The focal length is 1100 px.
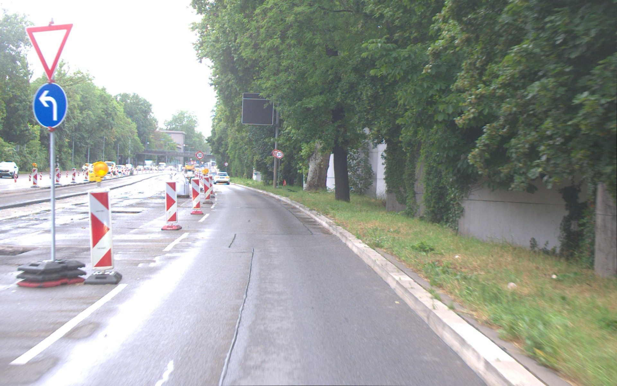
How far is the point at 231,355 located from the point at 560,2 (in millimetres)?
6550

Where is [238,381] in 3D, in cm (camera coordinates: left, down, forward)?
(50, 141, 815)

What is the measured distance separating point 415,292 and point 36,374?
5.73 meters

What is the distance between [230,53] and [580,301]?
67206 mm

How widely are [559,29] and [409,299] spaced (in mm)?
3737

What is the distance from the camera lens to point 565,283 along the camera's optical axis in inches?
557

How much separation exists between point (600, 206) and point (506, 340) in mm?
13144

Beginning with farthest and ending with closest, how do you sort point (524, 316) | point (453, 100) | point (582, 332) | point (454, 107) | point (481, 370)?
point (453, 100) → point (454, 107) → point (524, 316) → point (582, 332) → point (481, 370)

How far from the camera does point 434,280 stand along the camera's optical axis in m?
14.5

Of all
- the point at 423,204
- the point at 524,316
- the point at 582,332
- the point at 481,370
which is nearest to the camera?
the point at 481,370

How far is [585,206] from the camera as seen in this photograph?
78.2 ft

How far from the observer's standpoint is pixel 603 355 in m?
8.22

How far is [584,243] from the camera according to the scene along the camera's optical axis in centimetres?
2392

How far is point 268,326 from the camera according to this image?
430 inches

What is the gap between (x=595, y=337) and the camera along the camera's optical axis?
9269 millimetres

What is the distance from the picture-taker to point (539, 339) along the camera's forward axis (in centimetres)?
821

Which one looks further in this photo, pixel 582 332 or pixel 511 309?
pixel 511 309

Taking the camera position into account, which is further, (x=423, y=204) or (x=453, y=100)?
(x=423, y=204)

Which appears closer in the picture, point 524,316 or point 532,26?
point 524,316

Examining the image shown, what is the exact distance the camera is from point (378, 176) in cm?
6298

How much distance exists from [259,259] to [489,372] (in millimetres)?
11182

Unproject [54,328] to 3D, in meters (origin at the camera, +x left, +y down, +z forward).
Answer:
(2.49, 1.37, 10.84)

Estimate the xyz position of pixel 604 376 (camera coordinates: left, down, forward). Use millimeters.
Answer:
(-1959, 1223, 7223)
